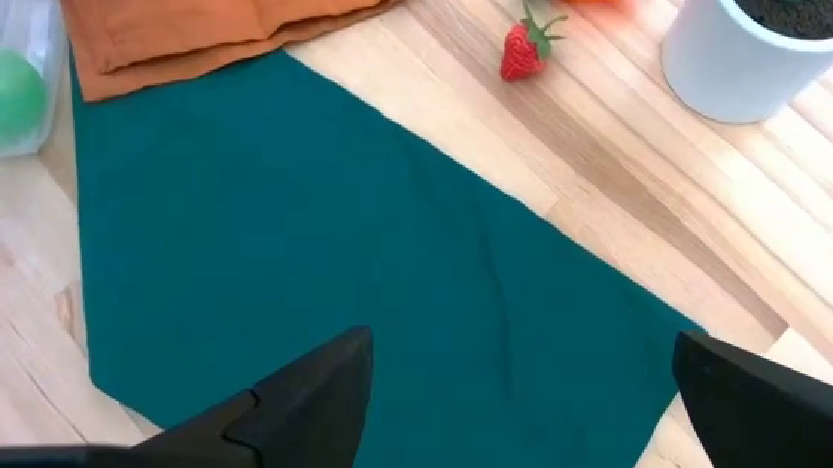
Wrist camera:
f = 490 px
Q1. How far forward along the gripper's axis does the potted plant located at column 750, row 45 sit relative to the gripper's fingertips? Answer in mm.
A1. 188 millimeters or so.

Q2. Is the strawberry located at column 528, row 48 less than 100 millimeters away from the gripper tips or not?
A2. no

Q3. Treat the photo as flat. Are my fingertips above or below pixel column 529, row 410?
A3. The fingertips appear above pixel column 529, row 410 in the photo.

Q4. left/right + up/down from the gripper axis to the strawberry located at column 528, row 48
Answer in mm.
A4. Move the gripper 24 millimeters right and 78 millimeters up.

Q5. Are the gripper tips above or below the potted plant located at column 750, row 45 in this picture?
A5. The gripper tips appear below the potted plant located at column 750, row 45 in the picture.

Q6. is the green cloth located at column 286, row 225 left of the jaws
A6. yes

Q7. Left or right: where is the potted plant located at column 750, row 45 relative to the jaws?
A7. Right, no doubt.

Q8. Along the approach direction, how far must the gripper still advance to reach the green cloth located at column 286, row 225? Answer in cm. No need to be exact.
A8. Looks like 19 centimeters.

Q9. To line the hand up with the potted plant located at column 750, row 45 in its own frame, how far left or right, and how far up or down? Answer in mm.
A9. Shift 138 millimeters right and 77 millimeters up.

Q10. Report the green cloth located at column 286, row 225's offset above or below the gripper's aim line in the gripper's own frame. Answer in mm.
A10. It's 25 millimeters down in the gripper's frame.

